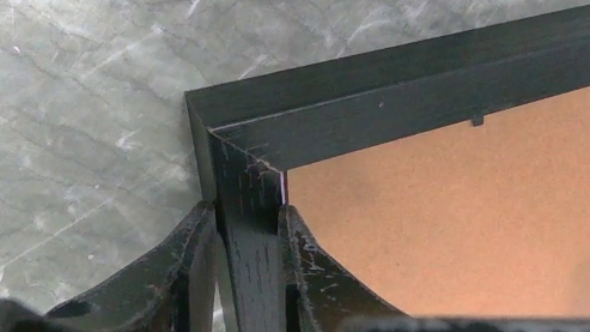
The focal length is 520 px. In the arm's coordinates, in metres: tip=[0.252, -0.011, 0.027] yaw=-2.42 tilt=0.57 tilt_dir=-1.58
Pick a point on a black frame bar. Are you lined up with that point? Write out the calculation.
Black frame bar: pixel (277, 121)
Spot straight below the gripper: (249, 212)
Offset right in the image ~ 0.007 m
Offset up in the image ~ 0.030 m
Image right, in the arm's axes = (cos(yaw), sin(yaw)) = (cos(-2.42), sin(-2.42)) = (-0.751, -0.661)
Image up, in the arm's axes = (-sin(yaw), cos(yaw)) = (0.661, -0.751)
Move = offset right * image right + offset up * image up = 0.007 * (-0.751, -0.661) + 0.030 * (0.661, -0.751) = (0.015, -0.027) m
Target = tip + move = (0.252, -0.011) + (0.015, -0.027) = (0.267, -0.038) m
Distance to move = sqrt(0.015**2 + (-0.027)**2) = 0.031 m
Lined up (within 0.02 m)? 0.031 >= 0.02, so no
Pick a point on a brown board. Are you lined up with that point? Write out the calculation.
Brown board: pixel (505, 217)
Spot straight below the gripper: (249, 212)
Offset right in the image ~ 0.106 m
Offset up in the image ~ -0.029 m
Image right, in the arm's axes = (cos(yaw), sin(yaw)) = (cos(-2.42), sin(-2.42)) = (-0.751, -0.661)
Image up, in the arm's axes = (-sin(yaw), cos(yaw)) = (0.661, -0.751)
Move = offset right * image right + offset up * image up = 0.106 * (-0.751, -0.661) + (-0.029) * (0.661, -0.751) = (-0.099, -0.048) m
Target = tip + move = (0.252, -0.011) + (-0.099, -0.048) = (0.153, -0.059) m
Distance to move = sqrt((-0.099)**2 + (-0.048)**2) = 0.110 m
Lined up (within 0.02 m)? 0.110 >= 0.02, so no
